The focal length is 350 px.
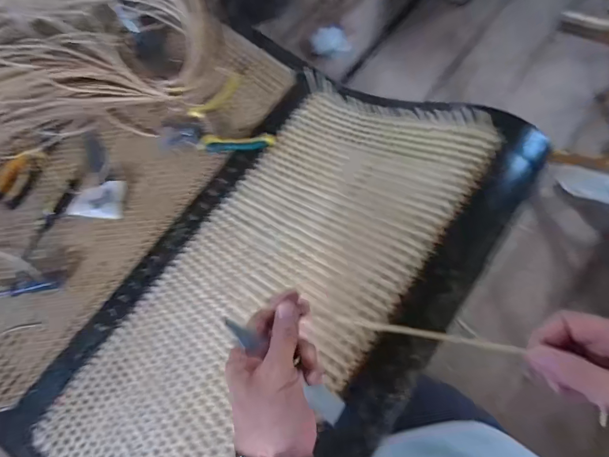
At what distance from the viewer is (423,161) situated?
0.497m

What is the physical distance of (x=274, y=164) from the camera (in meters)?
0.566

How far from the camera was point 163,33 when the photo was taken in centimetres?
59.4

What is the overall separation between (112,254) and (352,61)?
1390 mm

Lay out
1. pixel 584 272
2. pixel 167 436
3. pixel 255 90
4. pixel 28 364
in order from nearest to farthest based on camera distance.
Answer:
pixel 167 436 → pixel 28 364 → pixel 255 90 → pixel 584 272

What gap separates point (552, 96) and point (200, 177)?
1867mm

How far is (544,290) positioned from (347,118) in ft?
3.460

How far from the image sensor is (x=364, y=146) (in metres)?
0.550

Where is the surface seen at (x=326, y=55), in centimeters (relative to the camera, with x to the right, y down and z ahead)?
(8.5, -72.6, 151.4)

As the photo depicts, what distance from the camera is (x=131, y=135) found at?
0.545 metres

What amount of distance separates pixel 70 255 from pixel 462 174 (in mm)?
557

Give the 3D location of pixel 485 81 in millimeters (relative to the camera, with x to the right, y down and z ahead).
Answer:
(742, -614, 1576)

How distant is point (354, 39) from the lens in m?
1.581

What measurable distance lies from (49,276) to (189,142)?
0.293m

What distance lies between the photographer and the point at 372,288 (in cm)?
42.8

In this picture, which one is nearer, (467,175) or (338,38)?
(467,175)

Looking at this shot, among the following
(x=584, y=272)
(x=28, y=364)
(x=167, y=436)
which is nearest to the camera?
(x=167, y=436)

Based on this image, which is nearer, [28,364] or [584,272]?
[28,364]

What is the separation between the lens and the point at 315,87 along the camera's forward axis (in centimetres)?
62.4

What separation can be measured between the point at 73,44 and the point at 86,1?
0.086 m

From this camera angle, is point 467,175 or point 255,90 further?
point 255,90

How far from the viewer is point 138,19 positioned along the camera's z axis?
0.591m

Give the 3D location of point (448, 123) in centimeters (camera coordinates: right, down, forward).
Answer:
(19.6, -14.4, 51.6)
